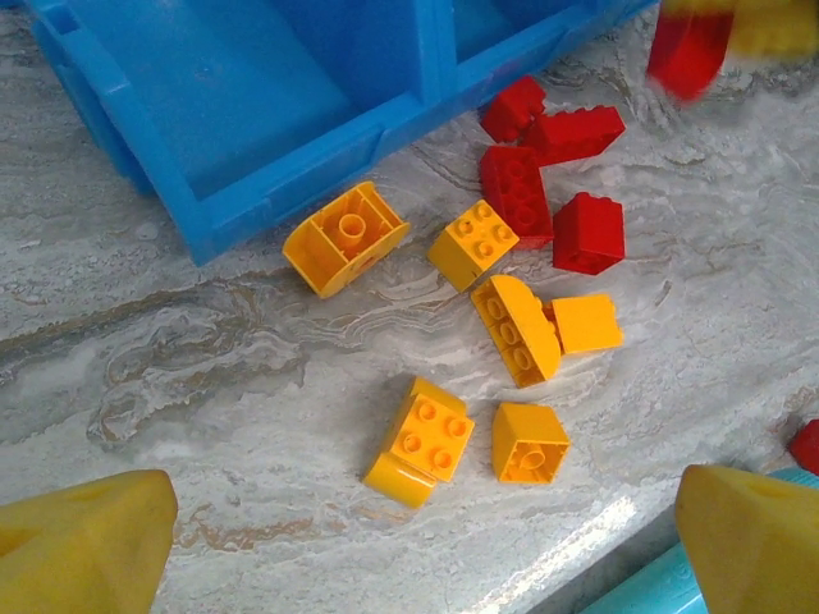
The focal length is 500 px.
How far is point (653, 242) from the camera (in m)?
0.35
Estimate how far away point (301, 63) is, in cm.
31.8
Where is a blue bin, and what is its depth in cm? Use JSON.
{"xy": [246, 109], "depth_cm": 29.9}
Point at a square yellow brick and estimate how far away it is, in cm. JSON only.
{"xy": [530, 440], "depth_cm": 25.5}
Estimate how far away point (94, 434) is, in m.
0.23
